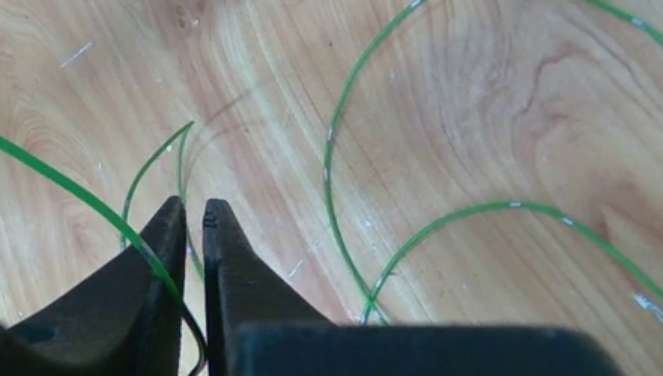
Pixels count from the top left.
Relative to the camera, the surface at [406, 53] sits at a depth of 0.21 metres.
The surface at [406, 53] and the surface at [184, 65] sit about 0.09 metres from each other.
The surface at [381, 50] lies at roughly 0.22 metres from the camera.
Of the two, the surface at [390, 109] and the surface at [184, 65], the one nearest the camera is the surface at [390, 109].
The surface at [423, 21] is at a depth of 0.21 metres.
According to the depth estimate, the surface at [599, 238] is 0.19 metres from the camera.
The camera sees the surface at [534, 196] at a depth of 0.20 metres.
